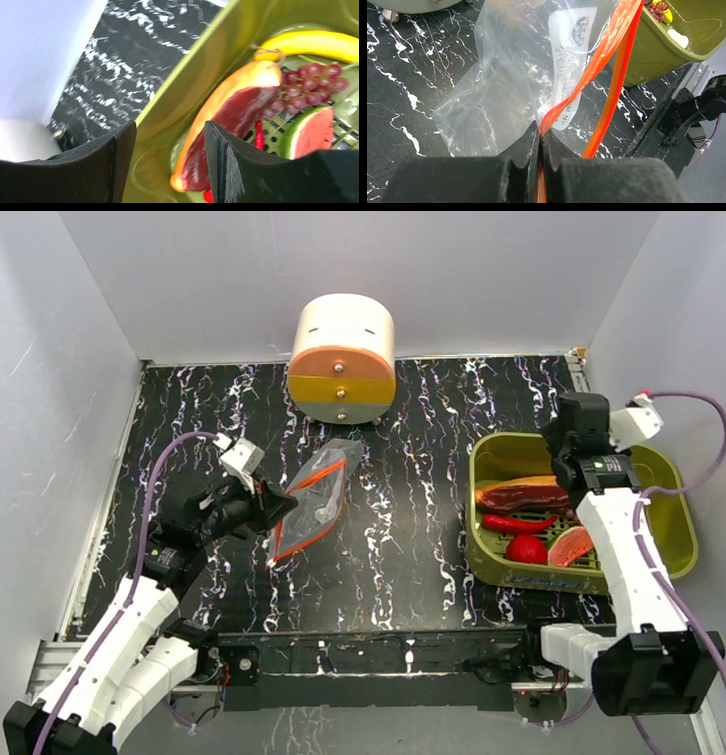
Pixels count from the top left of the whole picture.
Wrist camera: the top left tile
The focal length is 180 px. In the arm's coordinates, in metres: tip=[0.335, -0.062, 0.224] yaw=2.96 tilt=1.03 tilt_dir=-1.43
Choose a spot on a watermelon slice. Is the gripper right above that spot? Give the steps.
Watermelon slice: pixel (311, 133)
Where the gripper would land: (226, 119)
Offset right in the picture ≈ 0.122 m
Offset up in the picture ≈ -0.016 m
Picture right, in the arm's axes = (cos(yaw), sin(yaw)) = (cos(2.96), sin(2.96)) = (-0.984, 0.181)
Picture up, in the arm's axes = (-sin(yaw), cos(yaw)) = (-0.181, -0.984)
Move = offset right × picture right + offset up × picture up = 0.122 × (-0.984, 0.181) + (-0.016) × (-0.181, -0.984) = (-0.117, 0.038) m
Target = tip + move = (0.335, -0.062) + (-0.117, 0.038) = (0.218, -0.024) m
Length of the move = √((-0.117)² + 0.038²) = 0.123 m
Lined up (within 0.02 m)? 0.123 ≥ 0.02, so no
